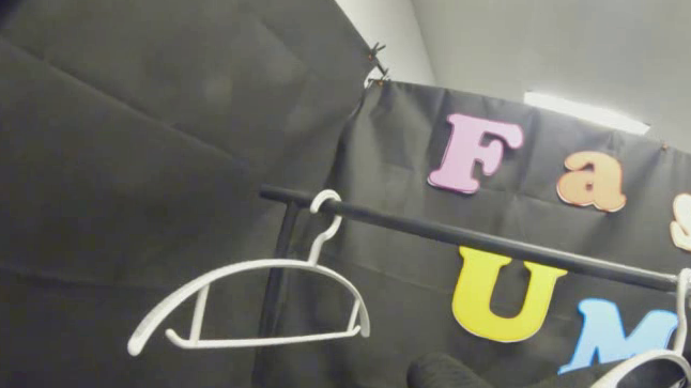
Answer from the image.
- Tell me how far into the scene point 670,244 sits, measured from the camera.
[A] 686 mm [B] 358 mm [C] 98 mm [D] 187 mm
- A
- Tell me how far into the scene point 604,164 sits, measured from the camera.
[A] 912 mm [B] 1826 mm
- A
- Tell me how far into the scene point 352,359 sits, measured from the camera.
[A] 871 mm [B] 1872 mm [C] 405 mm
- A
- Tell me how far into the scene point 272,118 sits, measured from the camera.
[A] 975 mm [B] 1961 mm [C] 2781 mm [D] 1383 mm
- A
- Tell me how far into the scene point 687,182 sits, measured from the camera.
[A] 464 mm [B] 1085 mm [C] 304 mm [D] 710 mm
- D
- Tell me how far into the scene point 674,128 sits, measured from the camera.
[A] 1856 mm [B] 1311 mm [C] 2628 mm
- A
